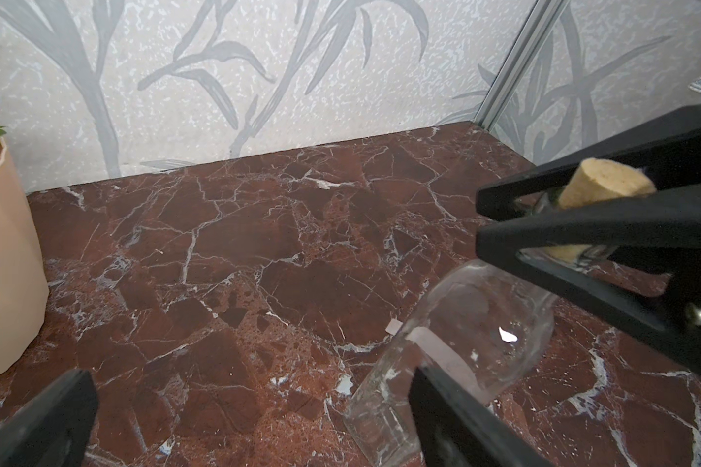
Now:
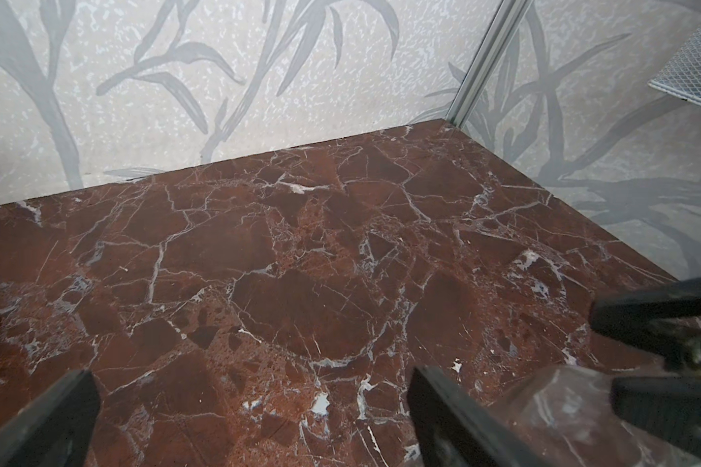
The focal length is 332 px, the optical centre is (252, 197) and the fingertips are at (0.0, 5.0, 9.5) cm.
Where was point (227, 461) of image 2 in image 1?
[255, 430]
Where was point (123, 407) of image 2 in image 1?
[160, 375]
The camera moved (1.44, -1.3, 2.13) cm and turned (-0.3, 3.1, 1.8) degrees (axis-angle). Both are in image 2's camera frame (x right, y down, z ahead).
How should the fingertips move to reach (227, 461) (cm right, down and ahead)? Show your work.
Same point in image 1: (255, 430)
Lens distortion: small
Corrected for the turn = (255, 430) rotated by (0.3, -3.1, -1.8) degrees = (244, 428)
Parallax in y = 428 − 461 = -33 px
Pixels from centre = 428 − 197 = 231 px
Depth = (focal length × move down − pixels from centre × move ahead) ÷ parallax = (332 × (-1.3) − 231 × 2.13) ÷ (-33) = (-431.6 − 492.03) ÷ (-33) = -923.63 ÷ (-33) = 28.0 cm
Right of the camera ≈ -2.1 cm
Down from the camera ≈ 20.9 cm
From the fingertips = (right, down, depth) − fingertips = (-2.1, 20.9, 28.0) − (0.0, 5.0, 9.5) = (-2.1, 15.9, 18.5) cm
If I closed now, would that point be between the fingertips? no
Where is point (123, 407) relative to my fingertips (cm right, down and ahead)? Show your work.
Same point in image 1: (160, 375)
Lens distortion: small
Corrected for the turn = (160, 375) rotated by (0.3, -3.1, -1.8) degrees = (146, 379)
Parallax in y = 379 − 407 = -28 px
Pixels from centre = 379 − 197 = 182 px
Depth = (focal length × move down − pixels from centre × move ahead) ÷ parallax = (332 × (-1.3) − 182 × 2.13) ÷ (-28) = (-431.6 − 387.66) ÷ (-28) = -819.26 ÷ (-28) = 29.3 cm
Right of the camera ≈ -11.4 cm
Down from the camera ≈ 17.4 cm
From the fingertips = (right, down, depth) − fingertips = (-11.4, 17.4, 29.3) − (0.0, 5.0, 9.5) = (-11.4, 12.4, 19.8) cm
If I closed now, would that point be between the fingertips? no
